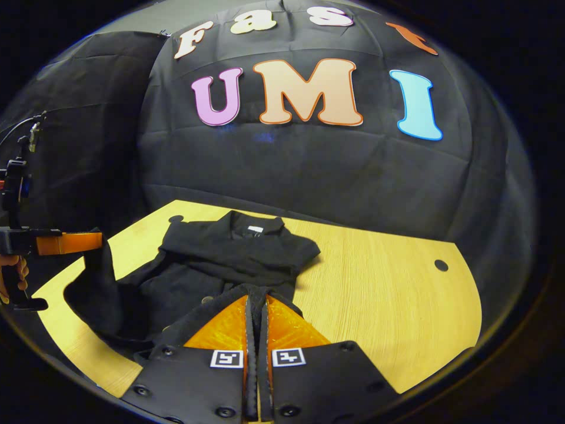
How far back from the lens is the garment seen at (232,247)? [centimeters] approximately 38.7 centimeters
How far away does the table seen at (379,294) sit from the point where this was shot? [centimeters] approximately 30.6 centimeters
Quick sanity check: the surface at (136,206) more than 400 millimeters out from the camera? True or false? true
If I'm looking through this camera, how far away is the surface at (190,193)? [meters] approximately 0.902 meters
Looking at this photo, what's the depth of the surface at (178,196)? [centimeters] approximately 93.9 centimeters
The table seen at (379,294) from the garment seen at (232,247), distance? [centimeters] approximately 31.9 centimeters
